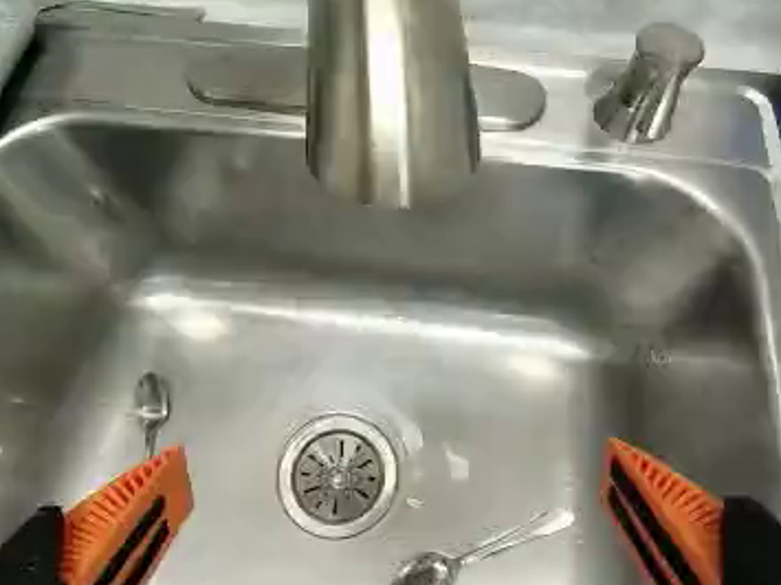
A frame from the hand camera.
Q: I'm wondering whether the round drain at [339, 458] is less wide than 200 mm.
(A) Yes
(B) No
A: A
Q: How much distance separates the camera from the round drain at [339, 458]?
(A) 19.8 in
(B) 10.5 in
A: A
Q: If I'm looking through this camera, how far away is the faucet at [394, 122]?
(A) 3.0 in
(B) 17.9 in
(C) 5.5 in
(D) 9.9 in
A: C
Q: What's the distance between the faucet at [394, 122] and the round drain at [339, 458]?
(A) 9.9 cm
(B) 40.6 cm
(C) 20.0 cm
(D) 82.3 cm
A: B
